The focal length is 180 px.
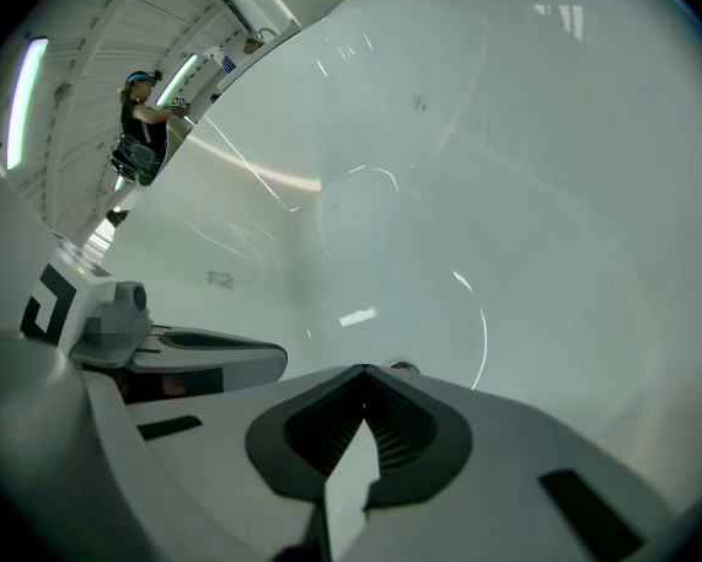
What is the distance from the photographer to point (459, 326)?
0.250m

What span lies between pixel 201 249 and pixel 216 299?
134 mm

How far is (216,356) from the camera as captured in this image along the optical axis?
0.098 metres

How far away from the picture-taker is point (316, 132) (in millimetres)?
550

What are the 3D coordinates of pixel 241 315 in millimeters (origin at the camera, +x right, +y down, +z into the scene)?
(-228, 72, 357)

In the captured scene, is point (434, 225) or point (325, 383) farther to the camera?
point (434, 225)

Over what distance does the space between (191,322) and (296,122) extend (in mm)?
699

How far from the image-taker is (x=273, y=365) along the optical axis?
0.424 ft

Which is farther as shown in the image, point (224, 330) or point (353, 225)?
point (353, 225)

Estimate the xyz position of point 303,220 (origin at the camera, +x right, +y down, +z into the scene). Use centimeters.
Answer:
(-16.7, -20.8, 61.8)

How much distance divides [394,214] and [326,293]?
23.8 centimetres

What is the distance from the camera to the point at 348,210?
0.513m

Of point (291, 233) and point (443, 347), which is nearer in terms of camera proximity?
point (443, 347)

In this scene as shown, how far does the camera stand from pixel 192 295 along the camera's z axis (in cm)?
30.0

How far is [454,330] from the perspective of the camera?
0.253 metres

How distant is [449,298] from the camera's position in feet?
0.882

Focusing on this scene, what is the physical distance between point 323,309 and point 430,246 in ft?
0.863

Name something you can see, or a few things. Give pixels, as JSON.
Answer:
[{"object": "stopper", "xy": [402, 368]}]
